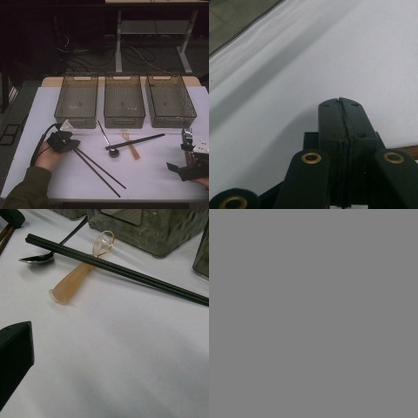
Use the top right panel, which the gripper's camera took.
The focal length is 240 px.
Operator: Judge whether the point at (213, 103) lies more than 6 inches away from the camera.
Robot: Nope
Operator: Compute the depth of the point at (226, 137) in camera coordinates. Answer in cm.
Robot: 11.3
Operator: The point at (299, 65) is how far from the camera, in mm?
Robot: 125
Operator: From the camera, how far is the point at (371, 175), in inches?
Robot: 2.6
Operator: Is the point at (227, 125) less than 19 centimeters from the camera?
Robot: Yep
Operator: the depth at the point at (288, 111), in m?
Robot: 0.117
